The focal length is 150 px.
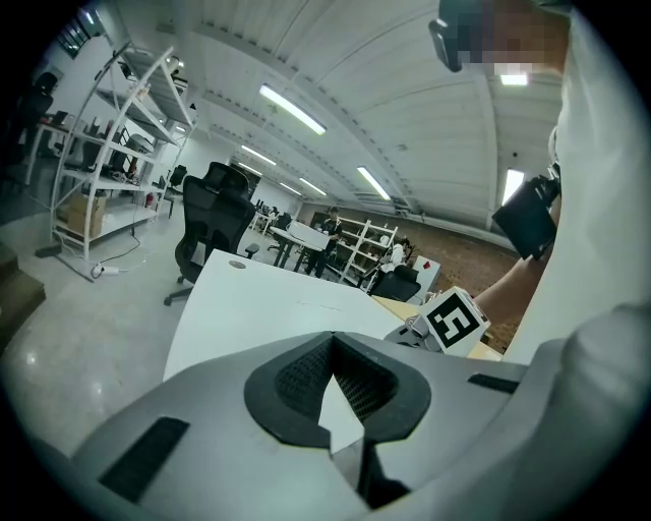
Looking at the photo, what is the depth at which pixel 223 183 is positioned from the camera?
71.9cm

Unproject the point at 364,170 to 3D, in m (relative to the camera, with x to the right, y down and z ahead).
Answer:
(0.701, -1.723, 2.725)

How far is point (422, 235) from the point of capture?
368.4cm

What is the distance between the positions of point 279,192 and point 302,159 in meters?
1.88

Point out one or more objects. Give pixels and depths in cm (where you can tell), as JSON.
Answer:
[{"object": "shelf rack", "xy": [112, 153]}, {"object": "office chair", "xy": [208, 228], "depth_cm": 80.8}]

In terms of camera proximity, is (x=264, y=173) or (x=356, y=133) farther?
(x=264, y=173)

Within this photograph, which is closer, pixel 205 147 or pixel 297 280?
pixel 297 280

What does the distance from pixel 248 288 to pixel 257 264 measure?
207mm

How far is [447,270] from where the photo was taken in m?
3.04

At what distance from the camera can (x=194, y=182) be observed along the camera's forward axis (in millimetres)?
666

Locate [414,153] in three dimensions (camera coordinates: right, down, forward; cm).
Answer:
(143.7, -176.9, 208.2)

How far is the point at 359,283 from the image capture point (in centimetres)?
187.9

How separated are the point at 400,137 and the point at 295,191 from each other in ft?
14.46

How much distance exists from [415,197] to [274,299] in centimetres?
411.6

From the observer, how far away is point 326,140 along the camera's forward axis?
2.89m

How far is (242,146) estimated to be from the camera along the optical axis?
3.92m

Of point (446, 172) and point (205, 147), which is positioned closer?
point (446, 172)

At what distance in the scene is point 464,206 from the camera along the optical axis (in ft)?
8.41
